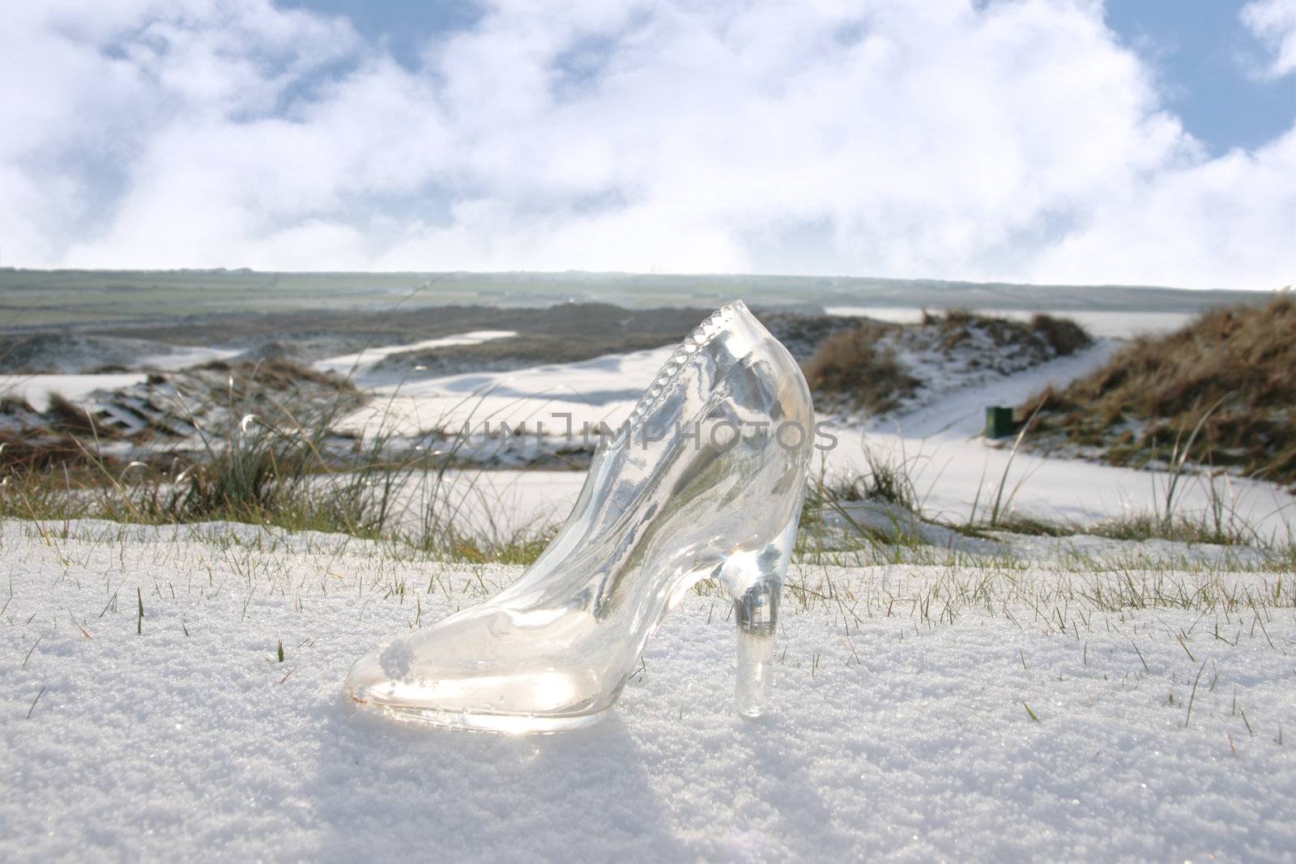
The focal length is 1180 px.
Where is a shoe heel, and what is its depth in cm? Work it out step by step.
Pixel: (756, 618)
Edge pixels: (748, 717), (795, 522)
Size in the image = √((795 − 748)² + (717 − 522)²) = 201 px
Physical size ≈ 8.0 cm
Distance from the camera = focal length × physical size / size in the image = 1180 × 8.0 / 201 = 47.0 cm
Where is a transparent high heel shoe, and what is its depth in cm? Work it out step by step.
Pixel: (634, 551)
Edge pixels: (451, 725), (805, 384)
Size in the image = √((805 − 451)² + (725 − 384)²) = 492 px
Physical size ≈ 19.4 cm
Distance from the camera = focal length × physical size / size in the image = 1180 × 19.4 / 492 = 46.5 cm
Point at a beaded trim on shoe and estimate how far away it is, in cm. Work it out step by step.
Pixel: (679, 362)
Edge pixels: (616, 440), (735, 300)
Size in the image = √((735 − 616)² + (440 − 300)²) = 184 px
Physical size ≈ 7.4 cm
Distance from the camera = focal length × physical size / size in the image = 1180 × 7.4 / 184 = 47.5 cm
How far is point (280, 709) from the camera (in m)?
0.462
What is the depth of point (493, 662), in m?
0.457
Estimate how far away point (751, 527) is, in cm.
47.2
